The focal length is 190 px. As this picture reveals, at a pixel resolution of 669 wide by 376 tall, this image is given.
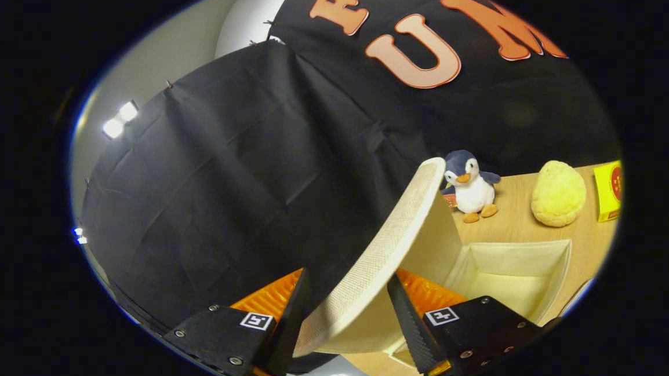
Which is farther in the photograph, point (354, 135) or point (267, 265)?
point (354, 135)

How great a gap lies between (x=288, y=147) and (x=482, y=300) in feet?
2.631

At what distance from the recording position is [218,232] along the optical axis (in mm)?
639

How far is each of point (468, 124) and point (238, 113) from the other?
929 millimetres

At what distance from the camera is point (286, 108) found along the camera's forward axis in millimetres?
776

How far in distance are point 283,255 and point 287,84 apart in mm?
885

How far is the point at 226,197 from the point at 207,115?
1.467 ft

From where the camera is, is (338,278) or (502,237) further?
(338,278)

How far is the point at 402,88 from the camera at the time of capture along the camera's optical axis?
611 millimetres

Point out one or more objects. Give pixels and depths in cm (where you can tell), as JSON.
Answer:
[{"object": "dark cloth wall", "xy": [246, 196], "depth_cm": 69.6}, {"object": "yellow carton", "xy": [608, 191]}, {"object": "raised lid", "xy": [385, 254]}]

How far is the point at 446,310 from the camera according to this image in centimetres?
6.0

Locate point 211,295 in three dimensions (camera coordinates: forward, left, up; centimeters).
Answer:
(56.4, 54.7, -53.0)

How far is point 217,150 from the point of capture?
0.670 m

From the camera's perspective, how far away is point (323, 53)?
0.675 meters

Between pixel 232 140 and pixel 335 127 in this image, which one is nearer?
pixel 232 140

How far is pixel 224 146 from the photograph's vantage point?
0.681m

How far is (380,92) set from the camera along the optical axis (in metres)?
0.696

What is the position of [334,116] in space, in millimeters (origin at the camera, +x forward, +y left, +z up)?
(817, 2, 379)
